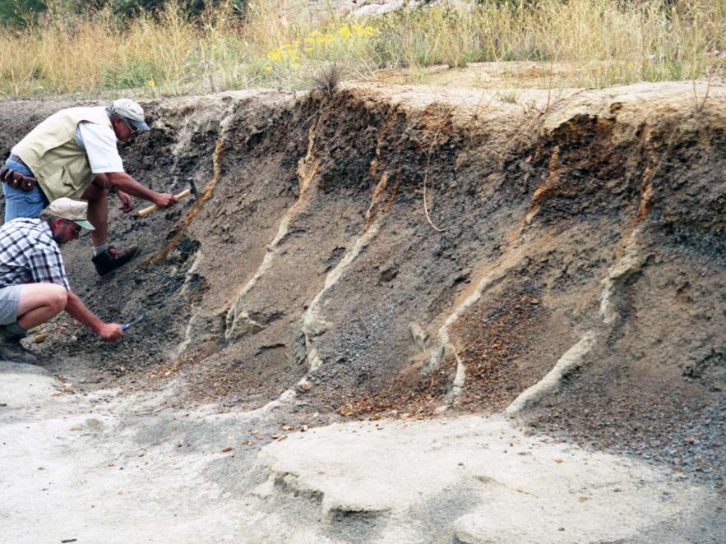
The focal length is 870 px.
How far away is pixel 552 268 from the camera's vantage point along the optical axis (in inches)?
186

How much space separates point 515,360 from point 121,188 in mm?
3732

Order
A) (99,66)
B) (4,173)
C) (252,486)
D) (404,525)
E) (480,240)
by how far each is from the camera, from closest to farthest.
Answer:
(404,525)
(252,486)
(480,240)
(4,173)
(99,66)

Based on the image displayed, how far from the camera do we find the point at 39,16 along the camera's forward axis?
13214mm

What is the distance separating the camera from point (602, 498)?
340 centimetres

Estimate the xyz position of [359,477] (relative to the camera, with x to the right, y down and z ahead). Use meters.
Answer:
(-0.01, 0.89, 3.77)

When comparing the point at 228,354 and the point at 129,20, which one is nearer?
the point at 228,354

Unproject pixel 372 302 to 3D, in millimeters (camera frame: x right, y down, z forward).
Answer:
(61, 191, 5421)

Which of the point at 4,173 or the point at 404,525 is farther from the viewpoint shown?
the point at 4,173

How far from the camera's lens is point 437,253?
211 inches

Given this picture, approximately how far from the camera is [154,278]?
7032 mm

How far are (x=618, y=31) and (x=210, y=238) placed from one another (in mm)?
3375

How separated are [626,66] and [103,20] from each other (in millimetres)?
8673

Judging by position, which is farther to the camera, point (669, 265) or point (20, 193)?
point (20, 193)

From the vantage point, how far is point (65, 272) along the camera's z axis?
7026 millimetres

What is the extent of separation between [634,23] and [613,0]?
502 millimetres

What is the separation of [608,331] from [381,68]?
3.74 m

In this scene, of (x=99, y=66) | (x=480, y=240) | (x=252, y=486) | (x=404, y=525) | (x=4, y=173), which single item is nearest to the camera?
(x=404, y=525)

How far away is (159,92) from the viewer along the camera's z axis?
8820mm

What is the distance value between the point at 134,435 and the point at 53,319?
254cm

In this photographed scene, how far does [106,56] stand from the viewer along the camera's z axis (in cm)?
1030

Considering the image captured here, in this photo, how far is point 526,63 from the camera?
6920 mm

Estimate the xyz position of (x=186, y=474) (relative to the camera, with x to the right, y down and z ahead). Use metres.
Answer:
(-0.90, 1.04, 4.44)
